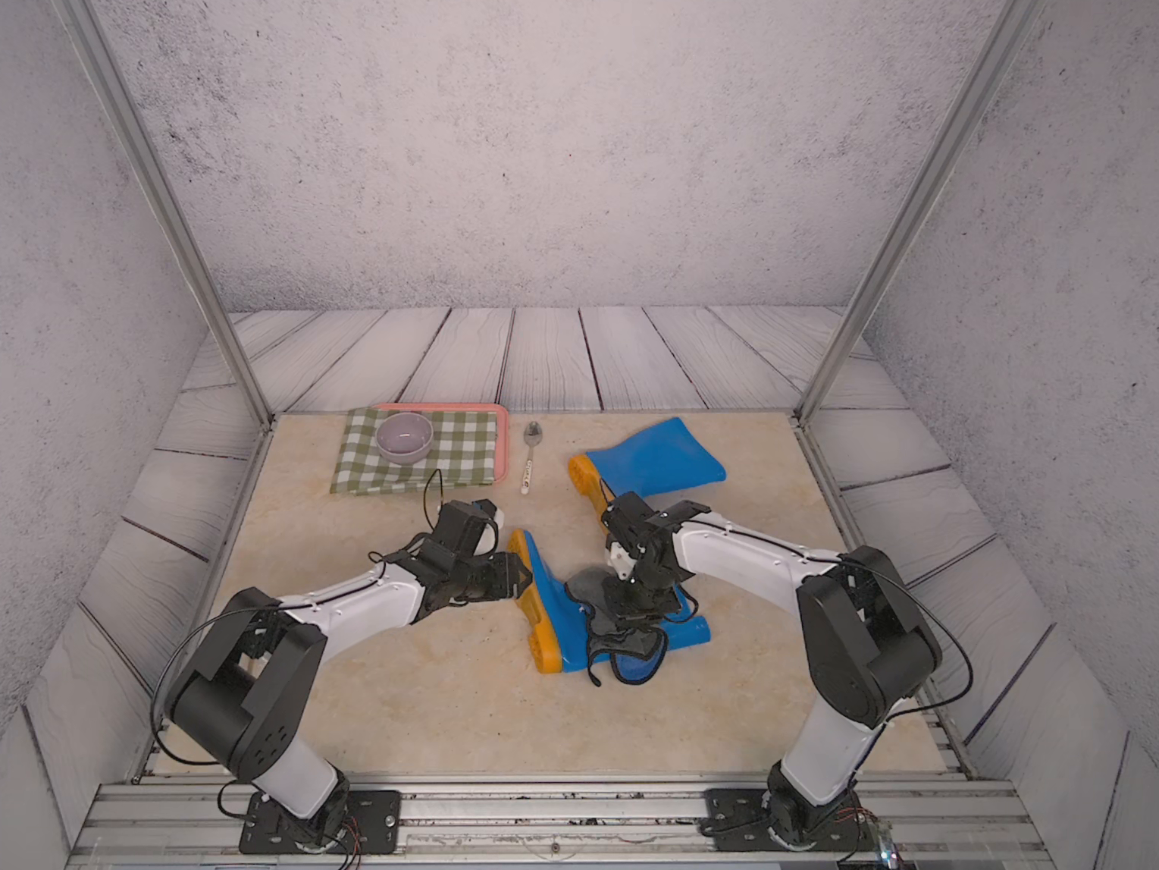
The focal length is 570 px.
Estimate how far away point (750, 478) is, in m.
1.118
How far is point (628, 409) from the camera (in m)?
1.269
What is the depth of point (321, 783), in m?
0.623
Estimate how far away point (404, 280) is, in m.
1.038
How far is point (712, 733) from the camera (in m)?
0.823
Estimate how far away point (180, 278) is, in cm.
97.7
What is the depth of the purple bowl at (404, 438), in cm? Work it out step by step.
Endpoints: (375, 433), (433, 443)
True size ≈ 11.8 cm
Apparent size = √((433 - 375)² + (443 - 433)²) = 59 px
Depth = focal length × true size / apparent size = 570 × 11.8 / 59 = 114.0 cm
